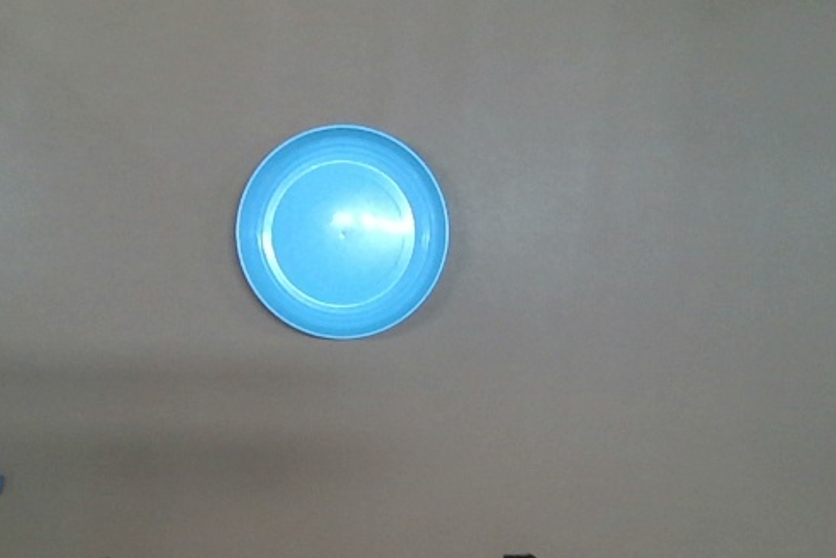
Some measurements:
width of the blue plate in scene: 0.198 m
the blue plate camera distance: 0.635 m
